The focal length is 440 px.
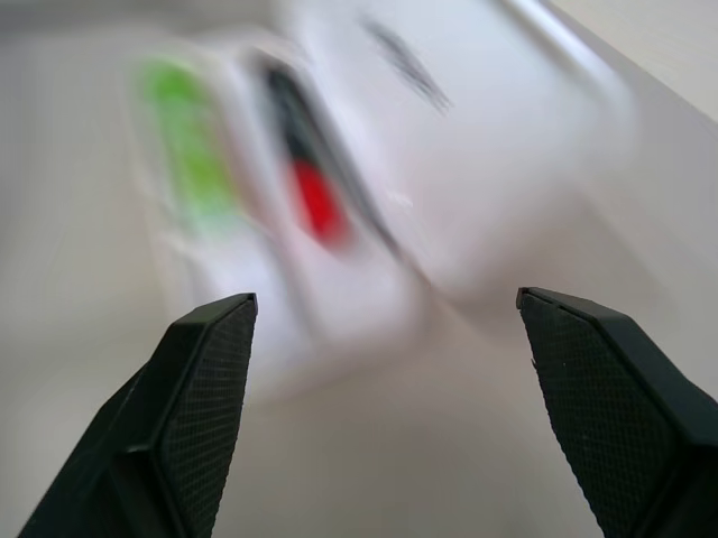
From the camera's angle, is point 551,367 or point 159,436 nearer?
point 159,436

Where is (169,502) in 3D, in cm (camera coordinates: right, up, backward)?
(-2.5, -3.2, -6.0)

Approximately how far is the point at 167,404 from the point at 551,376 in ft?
0.235

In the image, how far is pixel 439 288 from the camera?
7.52 inches

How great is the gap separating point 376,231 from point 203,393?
152mm

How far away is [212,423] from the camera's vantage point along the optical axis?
0.238 feet

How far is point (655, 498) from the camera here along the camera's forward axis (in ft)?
0.198

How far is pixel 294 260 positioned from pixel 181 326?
0.426 feet

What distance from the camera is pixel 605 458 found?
70mm

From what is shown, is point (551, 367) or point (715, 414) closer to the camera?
point (715, 414)

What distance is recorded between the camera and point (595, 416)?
2.87 inches

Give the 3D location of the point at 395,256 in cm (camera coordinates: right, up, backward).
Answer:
(2.0, 0.5, -20.4)

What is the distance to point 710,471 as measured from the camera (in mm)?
55

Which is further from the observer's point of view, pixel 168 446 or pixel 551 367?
pixel 551 367

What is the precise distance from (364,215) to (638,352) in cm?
16.0

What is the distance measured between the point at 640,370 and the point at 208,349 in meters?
0.066

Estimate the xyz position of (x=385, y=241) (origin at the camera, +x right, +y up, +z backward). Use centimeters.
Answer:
(1.6, 1.2, -20.9)

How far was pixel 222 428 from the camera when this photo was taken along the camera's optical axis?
7.8 cm

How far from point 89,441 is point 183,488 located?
1.4 centimetres

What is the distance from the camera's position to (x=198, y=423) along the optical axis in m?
0.067

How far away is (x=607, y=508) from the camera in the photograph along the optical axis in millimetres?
68
